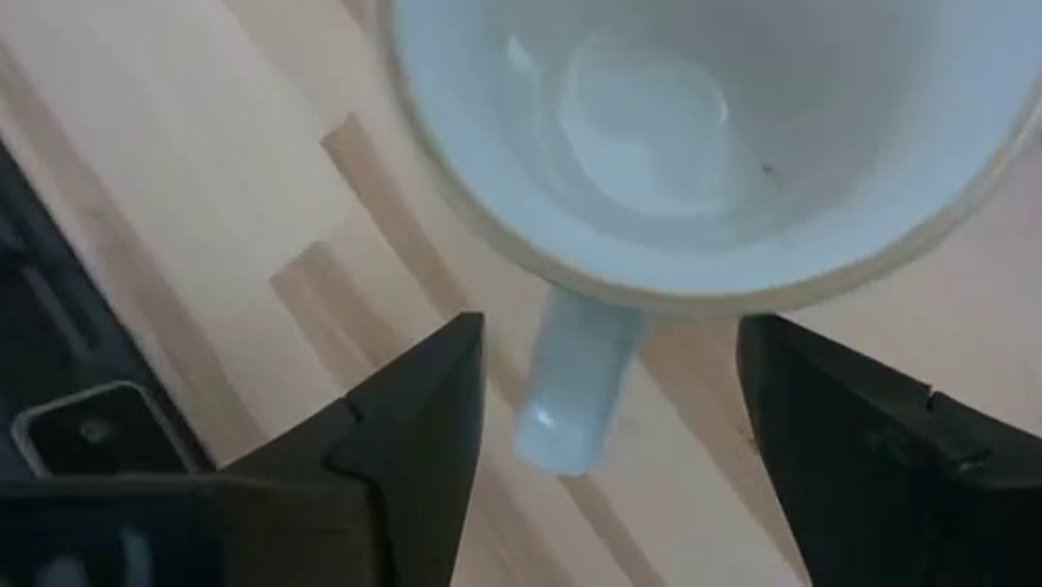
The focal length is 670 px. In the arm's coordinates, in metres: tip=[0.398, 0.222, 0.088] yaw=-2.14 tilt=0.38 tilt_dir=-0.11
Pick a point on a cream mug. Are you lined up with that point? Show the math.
Cream mug: pixel (711, 75)
Where the gripper would land: (637, 272)
Offset right in the image ≈ 0.021 m
Offset up in the image ≈ 0.058 m
Image right, in the arm's axes = (cos(yaw), sin(yaw)) = (cos(-2.14), sin(-2.14)) = (-0.539, -0.842)
Image up, in the arm's axes = (-sin(yaw), cos(yaw)) = (0.842, -0.539)
Move = offset right × image right + offset up × image up = 0.021 × (-0.539, -0.842) + 0.058 × (0.842, -0.539) = (0.038, -0.049) m
New position = tip + move = (0.398, 0.222) + (0.038, -0.049) = (0.436, 0.173) m
Length of the move = √(0.038² + (-0.049)²) = 0.062 m
Lined up (within 0.02 m)? 0.062 ≥ 0.02, so no
